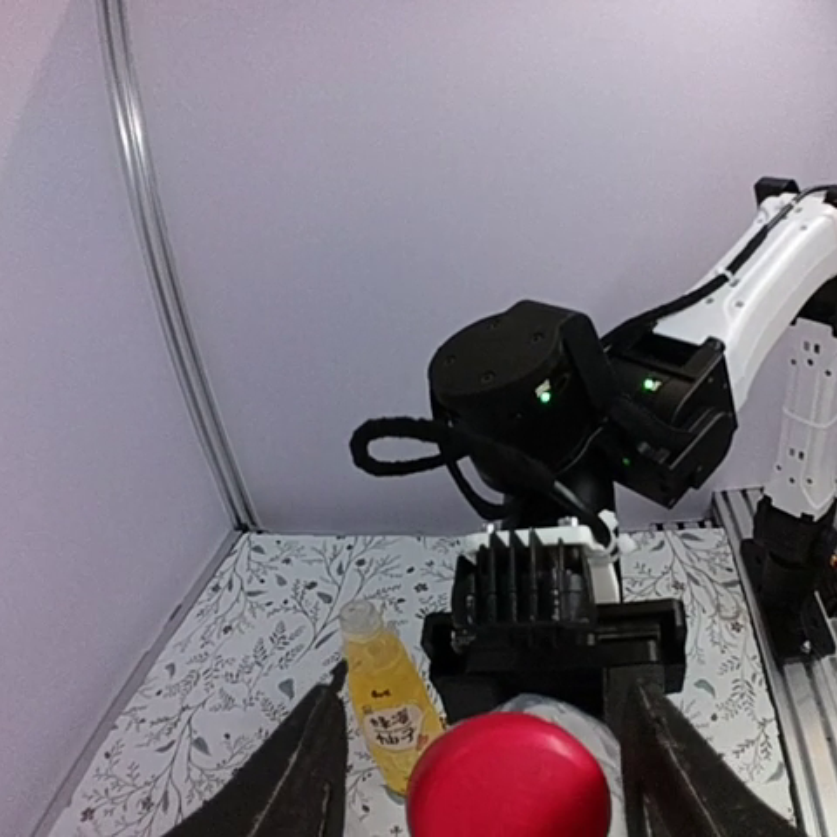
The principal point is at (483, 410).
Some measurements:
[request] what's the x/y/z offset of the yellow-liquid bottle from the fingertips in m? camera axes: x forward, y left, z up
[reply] [0.311, 0.065, -0.177]
